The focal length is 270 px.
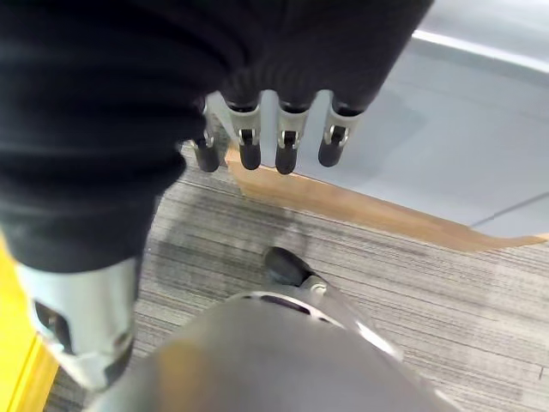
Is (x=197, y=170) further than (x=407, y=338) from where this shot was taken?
Yes

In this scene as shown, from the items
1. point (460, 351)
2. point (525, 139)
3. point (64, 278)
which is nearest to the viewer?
point (64, 278)

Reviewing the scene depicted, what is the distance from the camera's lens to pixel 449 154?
0.226 metres

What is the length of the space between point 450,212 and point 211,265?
0.436 m

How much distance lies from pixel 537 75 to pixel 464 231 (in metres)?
0.354

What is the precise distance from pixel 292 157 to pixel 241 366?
0.478 ft

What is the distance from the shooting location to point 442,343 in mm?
507

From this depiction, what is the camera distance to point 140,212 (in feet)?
0.217

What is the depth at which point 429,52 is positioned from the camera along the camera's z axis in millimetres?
135

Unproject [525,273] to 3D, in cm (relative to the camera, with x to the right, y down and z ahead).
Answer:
(50.3, 10.3, 51.4)

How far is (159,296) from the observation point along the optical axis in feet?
1.908

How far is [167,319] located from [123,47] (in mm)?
602

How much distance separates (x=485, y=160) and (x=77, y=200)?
0.274m

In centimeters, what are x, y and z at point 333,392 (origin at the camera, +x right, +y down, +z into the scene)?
(3.1, 7.5, 11.8)

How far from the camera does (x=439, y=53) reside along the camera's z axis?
13.3cm

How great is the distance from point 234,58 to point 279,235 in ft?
1.703

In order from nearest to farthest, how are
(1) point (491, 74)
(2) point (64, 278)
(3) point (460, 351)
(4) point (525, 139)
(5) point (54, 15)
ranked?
(5) point (54, 15) → (2) point (64, 278) → (1) point (491, 74) → (4) point (525, 139) → (3) point (460, 351)

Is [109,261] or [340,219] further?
[340,219]

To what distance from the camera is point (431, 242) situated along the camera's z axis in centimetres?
53.5

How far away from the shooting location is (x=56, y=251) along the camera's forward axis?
60 mm

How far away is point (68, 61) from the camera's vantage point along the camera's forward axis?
44mm

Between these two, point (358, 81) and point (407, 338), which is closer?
point (358, 81)

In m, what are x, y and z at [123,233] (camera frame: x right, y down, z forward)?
(-0.034, 0.004, 0.067)
